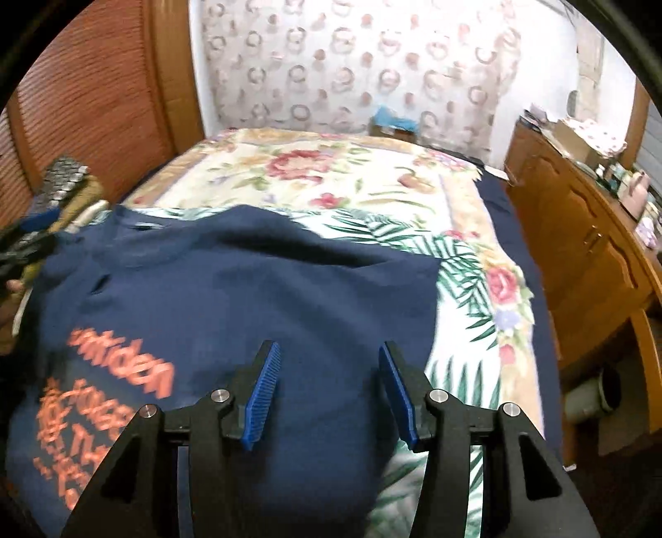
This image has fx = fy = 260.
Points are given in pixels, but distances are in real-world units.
need distance pixel 445,87 to pixel 406,189
1.124 meters
How long would a straight line from pixel 225,137 to pixel 387,456 be?
1.337 meters
Pick the farther one: pixel 304,476 or pixel 453,294.
pixel 453,294
Using depth, how far is pixel 304,476 from pixel 453,294?
0.160 meters
How much distance separates the camera from pixel 387,456?
0.114 meters
Is the camera closer to pixel 406,189 than to pixel 232,132?
yes
What's the camera depth reading for pixel 225,137?
1.037 meters
